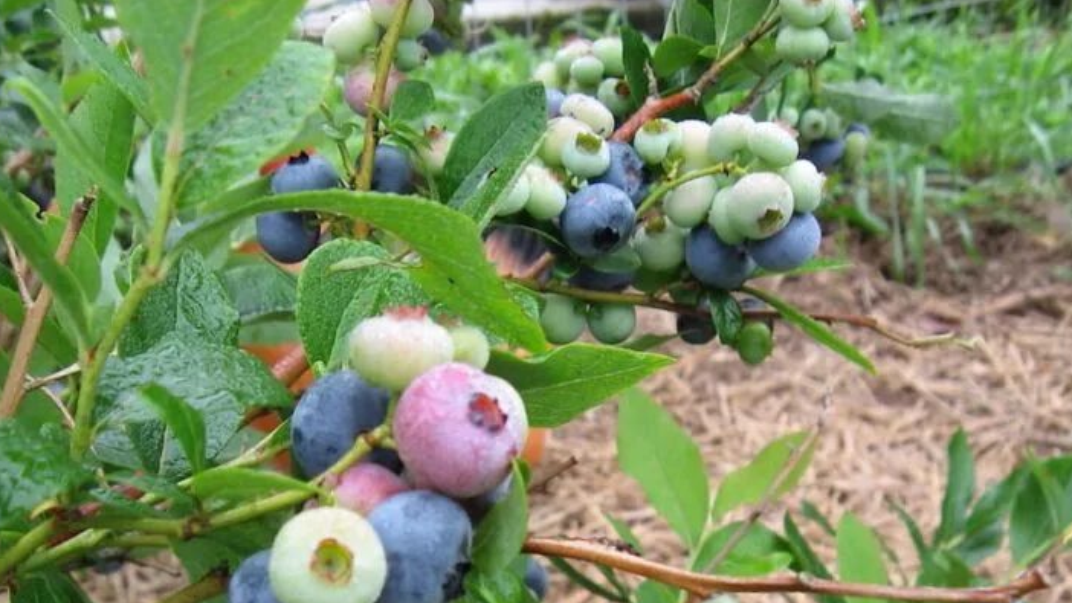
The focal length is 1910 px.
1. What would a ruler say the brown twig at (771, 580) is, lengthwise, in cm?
6.2 centimeters
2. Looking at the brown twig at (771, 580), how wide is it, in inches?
0.1 inches
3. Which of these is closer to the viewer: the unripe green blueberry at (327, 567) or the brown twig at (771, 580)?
the unripe green blueberry
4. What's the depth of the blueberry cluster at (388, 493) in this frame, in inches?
8.2 inches
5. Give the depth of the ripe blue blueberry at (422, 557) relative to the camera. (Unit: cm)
20.2 centimeters
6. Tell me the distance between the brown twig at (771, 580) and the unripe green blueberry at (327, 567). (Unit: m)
0.064 meters
